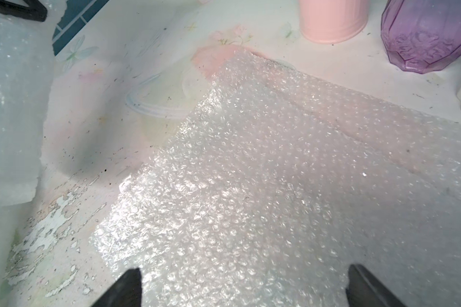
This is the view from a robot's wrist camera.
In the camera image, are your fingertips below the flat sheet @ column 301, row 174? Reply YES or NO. YES.
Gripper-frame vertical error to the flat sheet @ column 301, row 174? Down 0.058 m.
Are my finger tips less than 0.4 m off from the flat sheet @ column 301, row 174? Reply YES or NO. YES.
